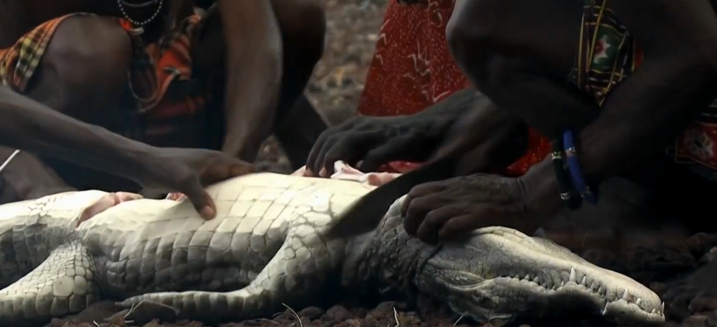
How long is the blue beaded bracelet please? Measure in feet.
Roughly 0.3ft.
How far does the blue beaded bracelet lie from the point of view of this shot? Measure in feet.
About 4.8ft from the camera.
